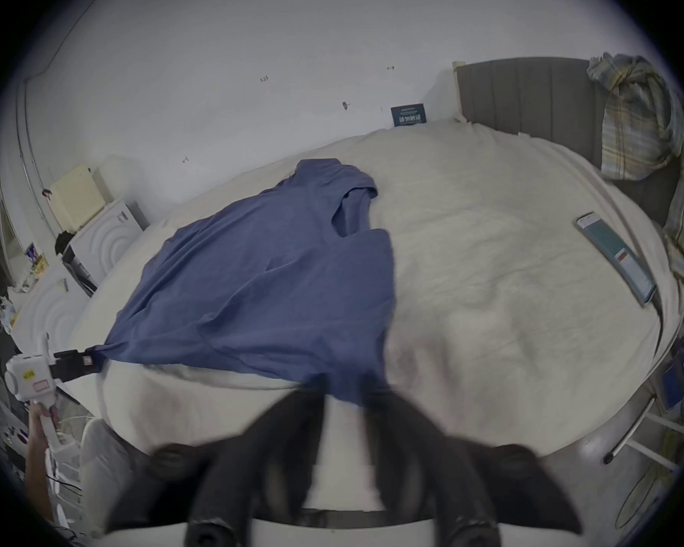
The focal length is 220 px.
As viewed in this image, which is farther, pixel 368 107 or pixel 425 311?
pixel 368 107

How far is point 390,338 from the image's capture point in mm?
175

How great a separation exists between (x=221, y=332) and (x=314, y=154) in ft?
2.682

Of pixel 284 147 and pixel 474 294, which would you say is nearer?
pixel 474 294

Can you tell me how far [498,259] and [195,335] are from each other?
0.340 m

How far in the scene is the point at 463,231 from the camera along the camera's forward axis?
0.787ft

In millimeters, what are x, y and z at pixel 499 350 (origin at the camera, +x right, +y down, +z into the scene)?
(124, 60, 137)

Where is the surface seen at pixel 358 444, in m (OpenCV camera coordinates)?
(0.012, 0.121, 0.124)

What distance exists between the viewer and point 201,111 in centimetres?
82.0

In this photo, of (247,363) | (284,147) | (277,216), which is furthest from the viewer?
(284,147)

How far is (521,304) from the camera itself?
0.154 m

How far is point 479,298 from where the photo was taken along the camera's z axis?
0.173 meters

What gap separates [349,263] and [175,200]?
1562mm

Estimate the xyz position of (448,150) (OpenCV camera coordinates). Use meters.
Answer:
(0.265, -0.310, 0.452)

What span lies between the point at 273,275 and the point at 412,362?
162 mm

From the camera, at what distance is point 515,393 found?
11.0 cm

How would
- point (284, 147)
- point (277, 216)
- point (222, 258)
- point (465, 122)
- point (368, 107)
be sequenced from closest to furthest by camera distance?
1. point (222, 258)
2. point (277, 216)
3. point (465, 122)
4. point (368, 107)
5. point (284, 147)

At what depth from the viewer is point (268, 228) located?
36.6cm

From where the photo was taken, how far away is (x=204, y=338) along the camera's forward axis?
197 mm

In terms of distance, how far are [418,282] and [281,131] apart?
1.128 m

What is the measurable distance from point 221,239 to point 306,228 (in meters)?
0.197

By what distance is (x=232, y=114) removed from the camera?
865 millimetres

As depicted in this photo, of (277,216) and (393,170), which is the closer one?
(277,216)
